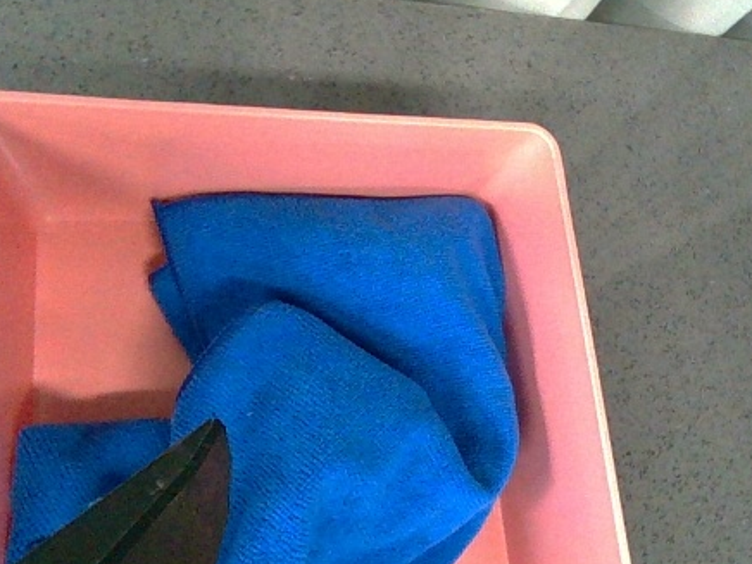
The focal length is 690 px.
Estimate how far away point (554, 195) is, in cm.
32.3
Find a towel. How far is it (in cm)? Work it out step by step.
Position in the image: (345, 387)
Edges: (19, 441), (518, 448)
Size in pixels = sqrt((518 - 19)**2 + (448 - 441)**2) = 499 px
Actual size ~ 21.5 cm
Distance from the camera = focal length * actual size / size in pixels = 690 * 21.5 / 499 = 29.7 cm
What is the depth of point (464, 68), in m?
0.452
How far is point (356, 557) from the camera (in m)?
0.301
